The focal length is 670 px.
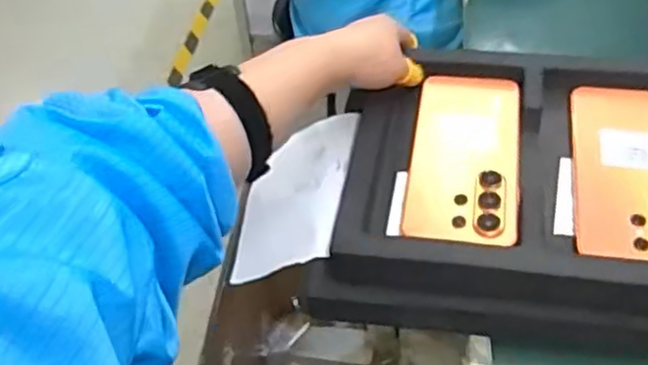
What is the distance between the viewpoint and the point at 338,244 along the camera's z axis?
1.471 feet

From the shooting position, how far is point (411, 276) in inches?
16.98

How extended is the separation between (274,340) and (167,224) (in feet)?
2.79

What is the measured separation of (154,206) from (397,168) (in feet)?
0.68

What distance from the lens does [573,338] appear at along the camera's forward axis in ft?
1.43

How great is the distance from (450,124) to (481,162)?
4.6 centimetres

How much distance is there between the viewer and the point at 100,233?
0.976 ft

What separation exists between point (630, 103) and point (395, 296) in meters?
0.25

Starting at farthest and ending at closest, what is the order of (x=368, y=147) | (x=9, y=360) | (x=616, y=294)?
(x=368, y=147)
(x=616, y=294)
(x=9, y=360)

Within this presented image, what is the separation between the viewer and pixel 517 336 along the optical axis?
1.466ft

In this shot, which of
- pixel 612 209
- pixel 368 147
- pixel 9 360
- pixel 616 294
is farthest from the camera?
pixel 368 147

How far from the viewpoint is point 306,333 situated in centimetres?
119.7

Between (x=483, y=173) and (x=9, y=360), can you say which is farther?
(x=483, y=173)

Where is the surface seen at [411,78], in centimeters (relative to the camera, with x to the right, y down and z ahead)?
(7.1, -8.5, 54.5)

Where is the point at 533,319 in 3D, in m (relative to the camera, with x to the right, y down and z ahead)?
(0.135, 0.088, 0.433)

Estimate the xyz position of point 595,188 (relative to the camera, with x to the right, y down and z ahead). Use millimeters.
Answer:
(190, 4, 470)

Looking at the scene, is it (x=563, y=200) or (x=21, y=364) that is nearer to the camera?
(x=21, y=364)

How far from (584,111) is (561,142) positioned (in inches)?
1.57

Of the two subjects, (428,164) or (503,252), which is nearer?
(503,252)

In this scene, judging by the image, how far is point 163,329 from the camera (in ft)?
1.10

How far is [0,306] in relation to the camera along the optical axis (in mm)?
241

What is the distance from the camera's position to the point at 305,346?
3.871ft

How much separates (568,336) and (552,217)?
80 millimetres
